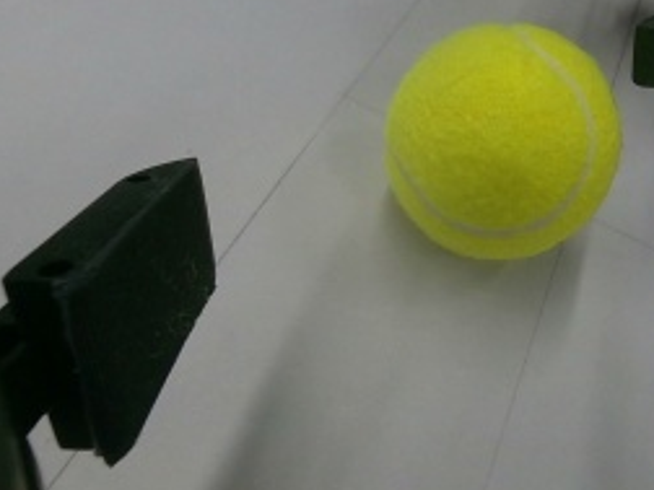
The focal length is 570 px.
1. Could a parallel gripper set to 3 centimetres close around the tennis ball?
No
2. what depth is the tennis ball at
About 13.2 centimetres
